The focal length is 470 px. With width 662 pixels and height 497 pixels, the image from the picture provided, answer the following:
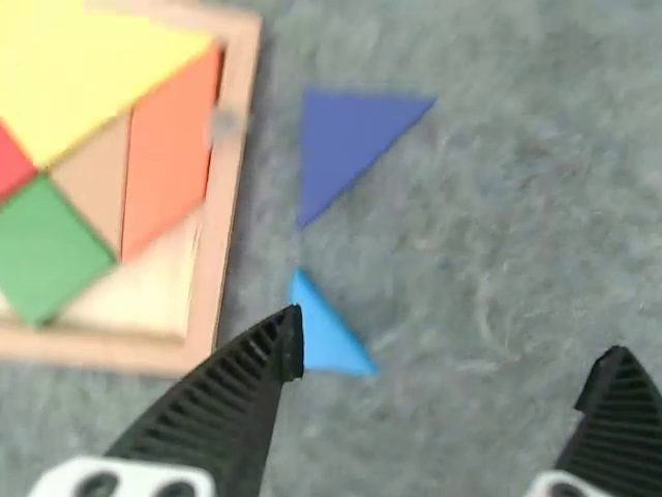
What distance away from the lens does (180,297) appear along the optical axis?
0.566ft

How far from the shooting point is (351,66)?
0.175 meters

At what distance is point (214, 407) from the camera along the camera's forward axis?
3.63 inches

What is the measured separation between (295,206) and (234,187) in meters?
0.024

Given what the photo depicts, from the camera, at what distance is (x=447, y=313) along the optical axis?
191mm

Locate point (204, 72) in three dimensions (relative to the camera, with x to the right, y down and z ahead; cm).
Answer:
(-4.7, -6.1, 16.2)

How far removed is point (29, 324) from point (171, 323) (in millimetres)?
48

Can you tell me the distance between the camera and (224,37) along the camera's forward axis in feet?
0.528

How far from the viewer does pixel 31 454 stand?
0.176 m

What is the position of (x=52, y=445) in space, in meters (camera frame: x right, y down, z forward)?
(-0.109, 0.074, 0.176)

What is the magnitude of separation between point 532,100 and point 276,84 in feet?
0.330

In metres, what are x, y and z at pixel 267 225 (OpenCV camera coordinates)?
(-0.028, -0.009, 0.177)

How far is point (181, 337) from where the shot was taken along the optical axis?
6.82 inches

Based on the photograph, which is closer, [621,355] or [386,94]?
[621,355]

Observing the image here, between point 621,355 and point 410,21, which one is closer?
point 621,355

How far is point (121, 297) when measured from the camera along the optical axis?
17.3cm

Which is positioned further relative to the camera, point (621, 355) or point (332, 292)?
point (332, 292)

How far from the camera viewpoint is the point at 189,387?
0.095 m

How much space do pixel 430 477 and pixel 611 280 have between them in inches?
4.47

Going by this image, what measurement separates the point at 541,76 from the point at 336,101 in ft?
0.272

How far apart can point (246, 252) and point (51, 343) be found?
75 mm
